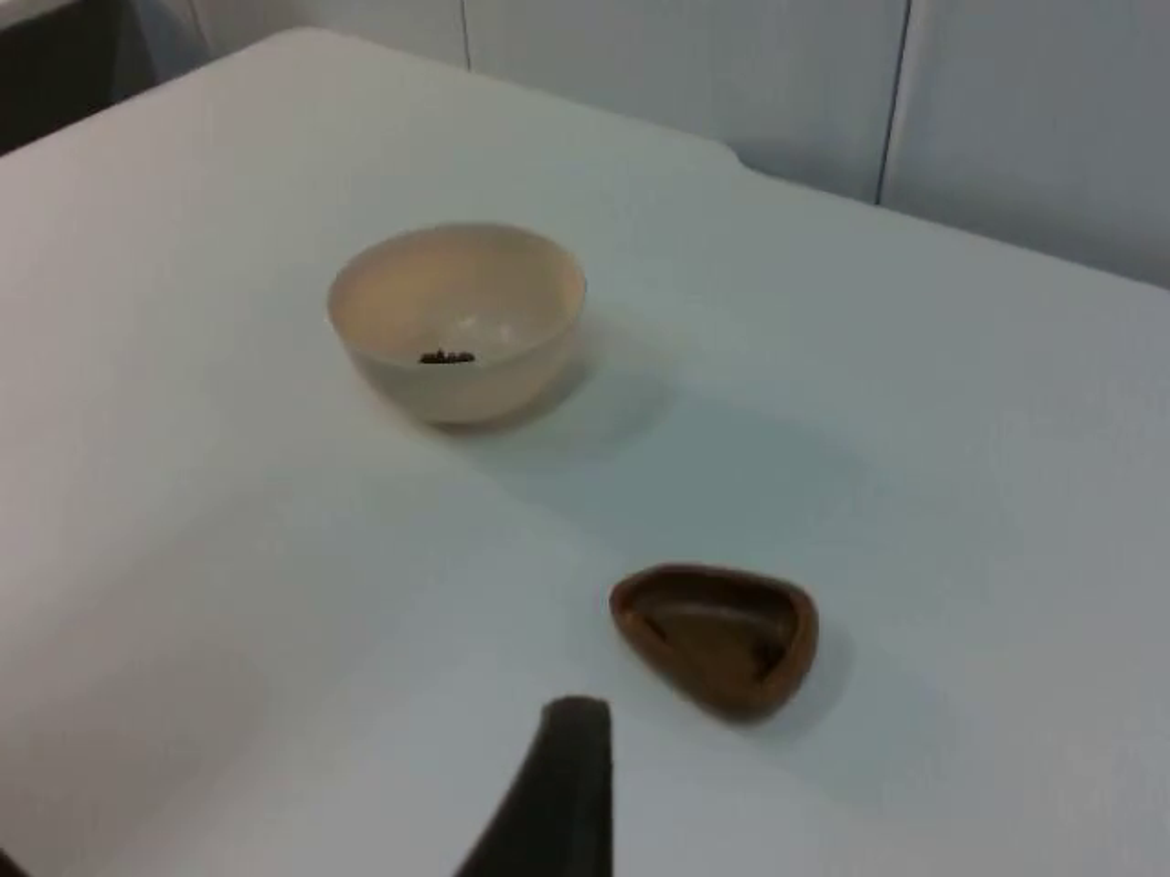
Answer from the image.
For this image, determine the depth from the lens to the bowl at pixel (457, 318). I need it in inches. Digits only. 27
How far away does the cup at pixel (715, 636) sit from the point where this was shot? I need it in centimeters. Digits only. 51
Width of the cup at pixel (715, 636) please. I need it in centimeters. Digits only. 9
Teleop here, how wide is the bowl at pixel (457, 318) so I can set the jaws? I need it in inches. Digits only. 5
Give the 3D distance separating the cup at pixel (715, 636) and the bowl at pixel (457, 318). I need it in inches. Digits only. 11
